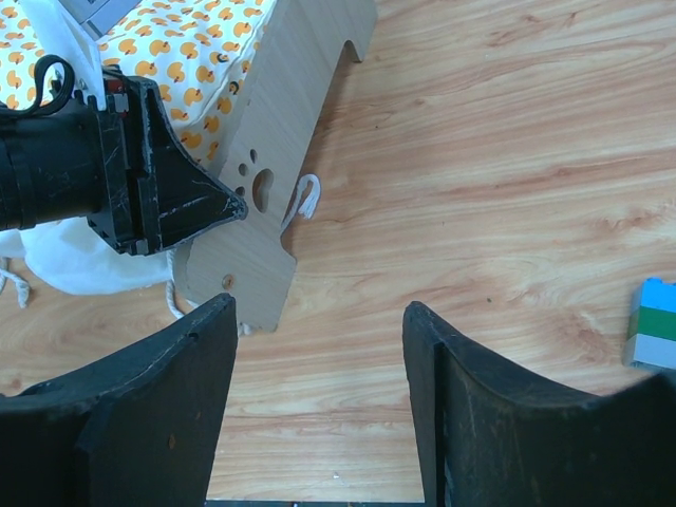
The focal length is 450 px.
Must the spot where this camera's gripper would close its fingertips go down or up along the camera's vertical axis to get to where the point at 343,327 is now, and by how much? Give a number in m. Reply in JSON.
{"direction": "down", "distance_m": 0.050}

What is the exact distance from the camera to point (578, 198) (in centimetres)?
38.4

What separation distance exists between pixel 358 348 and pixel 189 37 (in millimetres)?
299

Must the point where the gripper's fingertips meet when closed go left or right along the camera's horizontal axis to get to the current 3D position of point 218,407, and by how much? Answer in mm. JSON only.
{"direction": "left", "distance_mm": 27}

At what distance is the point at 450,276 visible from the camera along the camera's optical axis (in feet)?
1.302

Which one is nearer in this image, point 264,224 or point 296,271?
point 264,224

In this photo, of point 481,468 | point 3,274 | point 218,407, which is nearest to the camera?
point 481,468

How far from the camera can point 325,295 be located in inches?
16.90

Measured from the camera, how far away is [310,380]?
1.331 feet

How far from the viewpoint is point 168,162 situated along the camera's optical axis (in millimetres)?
268

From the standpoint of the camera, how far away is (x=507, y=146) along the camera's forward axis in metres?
0.421

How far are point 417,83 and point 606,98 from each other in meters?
0.178

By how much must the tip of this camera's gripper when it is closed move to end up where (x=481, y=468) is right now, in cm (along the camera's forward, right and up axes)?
(-8.3, 2.8, -1.5)

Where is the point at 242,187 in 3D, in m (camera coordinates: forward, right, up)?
(0.359, -0.076, 0.052)

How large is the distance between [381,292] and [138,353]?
32.8cm

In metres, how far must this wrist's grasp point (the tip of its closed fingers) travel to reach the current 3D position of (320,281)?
0.287

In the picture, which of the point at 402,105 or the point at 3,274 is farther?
the point at 3,274

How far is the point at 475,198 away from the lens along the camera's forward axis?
16.29 inches

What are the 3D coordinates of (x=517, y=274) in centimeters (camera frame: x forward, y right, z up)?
(37.9, 15.0, -1.7)

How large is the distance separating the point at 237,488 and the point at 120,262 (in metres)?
0.220

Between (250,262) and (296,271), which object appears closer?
(250,262)

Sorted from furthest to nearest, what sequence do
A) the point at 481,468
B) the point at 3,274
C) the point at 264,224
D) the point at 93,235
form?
the point at 3,274 → the point at 264,224 → the point at 93,235 → the point at 481,468

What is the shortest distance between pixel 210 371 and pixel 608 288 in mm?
338

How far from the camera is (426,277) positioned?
403 millimetres

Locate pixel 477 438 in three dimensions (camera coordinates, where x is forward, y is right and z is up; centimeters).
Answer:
(6.7, 2.1, -2.7)

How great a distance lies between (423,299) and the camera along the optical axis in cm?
39.8

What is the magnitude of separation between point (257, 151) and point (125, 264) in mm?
132
